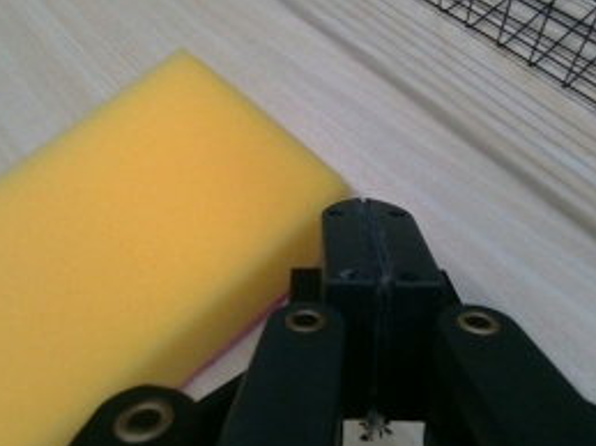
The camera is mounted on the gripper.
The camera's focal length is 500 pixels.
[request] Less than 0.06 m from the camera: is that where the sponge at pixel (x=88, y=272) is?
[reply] no
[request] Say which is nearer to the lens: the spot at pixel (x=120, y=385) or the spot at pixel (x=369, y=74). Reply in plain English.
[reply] In the comparison between the spot at pixel (x=120, y=385) and the spot at pixel (x=369, y=74), the closer to the camera is the spot at pixel (x=120, y=385).
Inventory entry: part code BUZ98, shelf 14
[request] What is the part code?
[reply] BUZ98
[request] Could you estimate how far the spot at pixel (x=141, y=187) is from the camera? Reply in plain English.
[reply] Looking through the camera, the spot at pixel (x=141, y=187) is about 0.123 m away.
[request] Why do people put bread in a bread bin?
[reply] It helps keep the bread from drying out too quickly.
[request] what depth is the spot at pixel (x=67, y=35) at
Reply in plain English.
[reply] The distance from the camera to the spot at pixel (x=67, y=35) is 0.199 m.
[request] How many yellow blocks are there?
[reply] There is one yellow block.
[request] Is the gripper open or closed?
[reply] It's closed.
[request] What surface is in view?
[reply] It's a pale surface with a wood-grain look.
